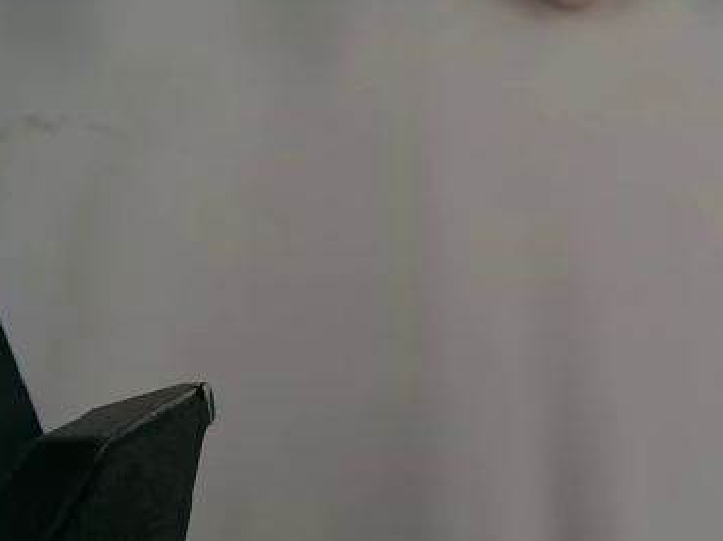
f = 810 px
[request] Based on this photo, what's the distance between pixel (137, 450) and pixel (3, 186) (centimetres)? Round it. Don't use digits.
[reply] Twenty-two centimetres
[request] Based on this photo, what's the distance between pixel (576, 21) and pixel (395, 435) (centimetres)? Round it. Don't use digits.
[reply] Fifteen centimetres
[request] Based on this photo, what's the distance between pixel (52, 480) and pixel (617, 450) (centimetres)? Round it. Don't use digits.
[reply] Fifteen centimetres
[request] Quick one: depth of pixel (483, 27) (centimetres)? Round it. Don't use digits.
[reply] Twenty-seven centimetres
